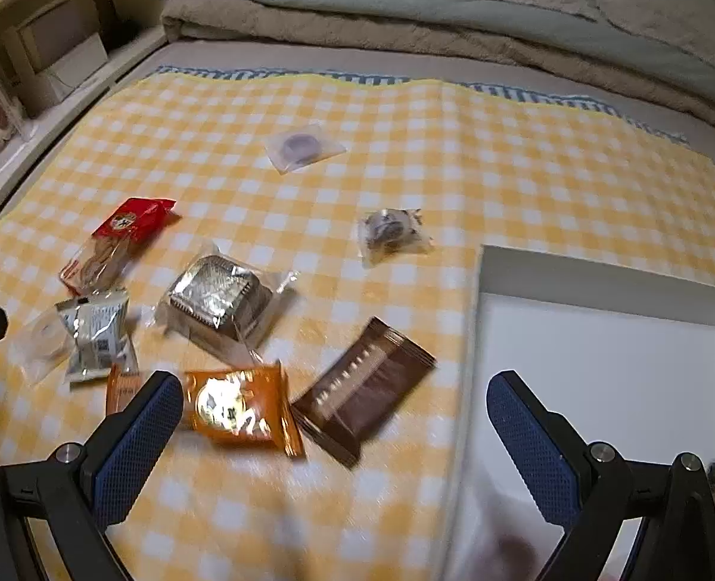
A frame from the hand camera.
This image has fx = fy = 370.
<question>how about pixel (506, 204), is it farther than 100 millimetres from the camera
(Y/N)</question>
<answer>Y</answer>
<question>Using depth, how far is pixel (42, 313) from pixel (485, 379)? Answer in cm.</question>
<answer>36.6</answer>
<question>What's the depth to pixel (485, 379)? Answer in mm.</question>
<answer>224</answer>
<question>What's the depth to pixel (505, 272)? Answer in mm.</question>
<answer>240</answer>
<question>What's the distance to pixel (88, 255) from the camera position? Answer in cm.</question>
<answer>25.5</answer>
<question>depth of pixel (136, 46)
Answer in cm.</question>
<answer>55.3</answer>
